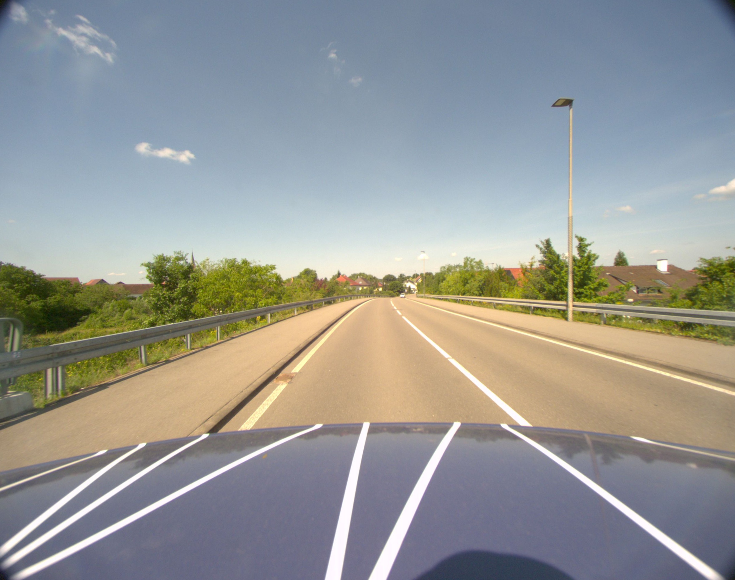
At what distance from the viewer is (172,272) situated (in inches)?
586

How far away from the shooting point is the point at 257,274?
17.4 meters

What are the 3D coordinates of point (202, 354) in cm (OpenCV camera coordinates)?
(-412, 161, 667)

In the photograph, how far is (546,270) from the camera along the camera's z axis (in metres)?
13.1

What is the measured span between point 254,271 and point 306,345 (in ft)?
36.5

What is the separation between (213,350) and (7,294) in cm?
7770

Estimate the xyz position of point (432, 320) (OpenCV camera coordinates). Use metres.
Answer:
(3.19, 1.50, 13.13)

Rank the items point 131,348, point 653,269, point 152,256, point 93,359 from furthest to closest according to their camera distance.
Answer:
point 653,269
point 152,256
point 131,348
point 93,359

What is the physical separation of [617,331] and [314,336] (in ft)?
30.7

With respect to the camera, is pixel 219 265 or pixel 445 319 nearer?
pixel 445 319

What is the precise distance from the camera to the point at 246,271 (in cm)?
1590

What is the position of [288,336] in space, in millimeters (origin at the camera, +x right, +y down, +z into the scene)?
(-2669, 1582, 9039)

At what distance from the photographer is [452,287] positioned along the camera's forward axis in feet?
98.2

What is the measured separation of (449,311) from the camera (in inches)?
679

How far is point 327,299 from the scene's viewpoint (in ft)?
81.0

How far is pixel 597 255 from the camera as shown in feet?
42.4

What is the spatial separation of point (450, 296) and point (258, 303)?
18.7 metres

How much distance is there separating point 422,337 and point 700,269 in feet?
33.0

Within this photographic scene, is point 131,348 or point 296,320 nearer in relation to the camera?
point 131,348

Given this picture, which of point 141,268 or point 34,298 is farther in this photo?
point 34,298

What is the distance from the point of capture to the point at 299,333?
381 inches

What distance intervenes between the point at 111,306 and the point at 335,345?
100622mm

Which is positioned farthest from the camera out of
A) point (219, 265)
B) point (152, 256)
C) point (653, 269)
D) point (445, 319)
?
point (653, 269)
